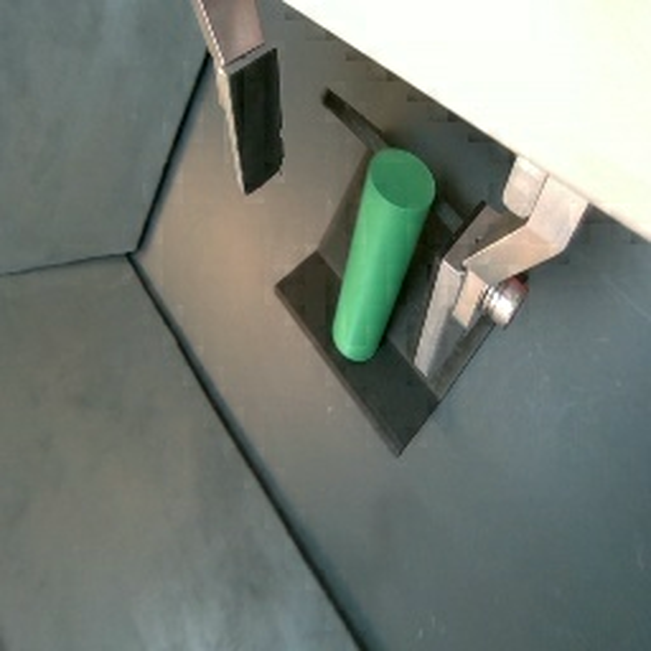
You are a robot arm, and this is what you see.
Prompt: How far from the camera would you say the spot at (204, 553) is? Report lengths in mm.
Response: approx. 315 millimeters

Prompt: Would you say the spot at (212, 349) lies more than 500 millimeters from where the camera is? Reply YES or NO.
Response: NO

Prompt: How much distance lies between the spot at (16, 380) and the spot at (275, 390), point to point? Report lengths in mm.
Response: approx. 249 millimeters

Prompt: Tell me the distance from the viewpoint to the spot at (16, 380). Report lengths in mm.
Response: approx. 367 millimeters

